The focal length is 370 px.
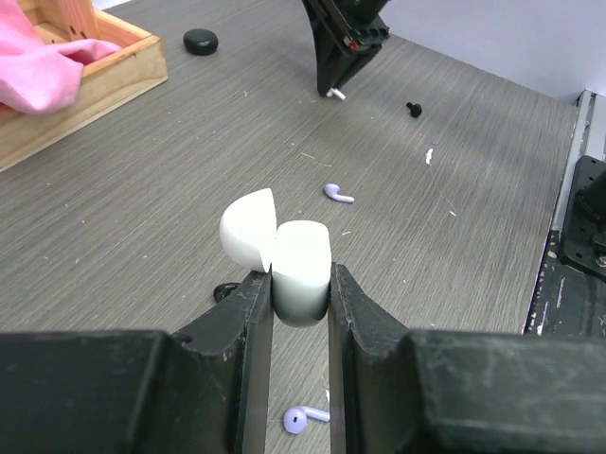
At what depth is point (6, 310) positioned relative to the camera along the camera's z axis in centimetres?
27.3

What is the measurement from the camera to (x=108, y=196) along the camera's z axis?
1.151 ft

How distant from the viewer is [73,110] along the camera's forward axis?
1.261ft

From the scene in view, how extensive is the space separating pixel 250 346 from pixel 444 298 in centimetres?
28.3

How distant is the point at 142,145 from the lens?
40.0cm

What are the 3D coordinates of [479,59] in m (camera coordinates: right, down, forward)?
(0.311, -0.301, 0.649)

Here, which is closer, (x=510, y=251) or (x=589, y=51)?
(x=510, y=251)

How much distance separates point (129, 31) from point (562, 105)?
630 mm

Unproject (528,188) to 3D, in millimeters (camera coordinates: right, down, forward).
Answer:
(267, -48, 436)

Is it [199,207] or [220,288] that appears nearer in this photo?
[220,288]

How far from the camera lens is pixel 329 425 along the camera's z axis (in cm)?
25.2

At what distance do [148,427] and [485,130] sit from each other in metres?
0.55

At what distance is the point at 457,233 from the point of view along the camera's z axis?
37.7 cm

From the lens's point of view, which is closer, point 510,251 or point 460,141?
point 510,251

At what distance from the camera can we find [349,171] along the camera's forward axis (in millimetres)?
415

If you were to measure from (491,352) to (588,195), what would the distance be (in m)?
0.48

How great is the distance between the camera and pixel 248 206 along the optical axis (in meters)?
0.13
